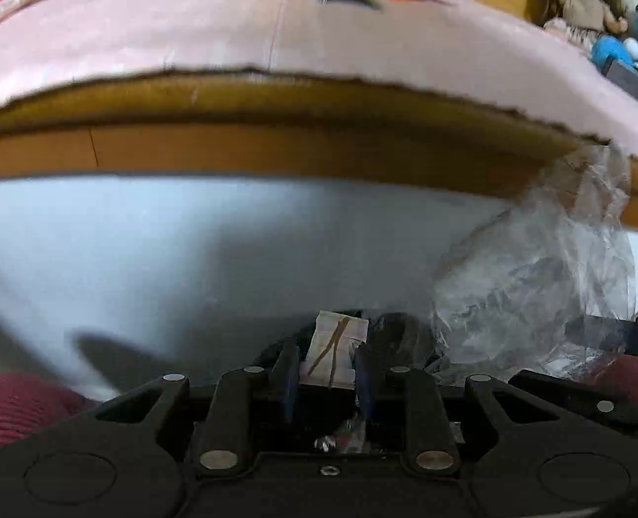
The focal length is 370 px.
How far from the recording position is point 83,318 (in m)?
0.346

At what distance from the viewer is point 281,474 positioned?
2.20 inches

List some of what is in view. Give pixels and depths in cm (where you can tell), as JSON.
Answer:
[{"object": "small white wrapper", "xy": [333, 353]}, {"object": "dark red sleeve", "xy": [11, 411]}, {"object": "bed", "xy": [282, 116], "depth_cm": 16.0}]

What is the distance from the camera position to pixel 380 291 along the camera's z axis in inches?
12.95

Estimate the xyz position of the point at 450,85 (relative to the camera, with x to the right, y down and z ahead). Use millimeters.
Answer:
(59, -79, 147)

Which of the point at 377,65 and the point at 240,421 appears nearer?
the point at 240,421

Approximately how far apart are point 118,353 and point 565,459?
1.560 ft

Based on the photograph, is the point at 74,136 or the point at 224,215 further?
the point at 224,215

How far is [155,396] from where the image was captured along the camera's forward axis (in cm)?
8.6

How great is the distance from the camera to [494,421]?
0.069m

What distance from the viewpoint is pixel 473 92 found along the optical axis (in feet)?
0.485

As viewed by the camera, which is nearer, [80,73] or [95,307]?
[80,73]

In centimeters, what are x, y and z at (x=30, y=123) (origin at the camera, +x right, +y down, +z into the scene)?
(-15.0, -7.0, 13.7)

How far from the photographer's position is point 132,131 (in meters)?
0.166

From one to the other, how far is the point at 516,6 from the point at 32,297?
969 millimetres

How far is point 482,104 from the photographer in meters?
0.147

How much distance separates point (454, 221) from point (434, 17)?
18.0 cm
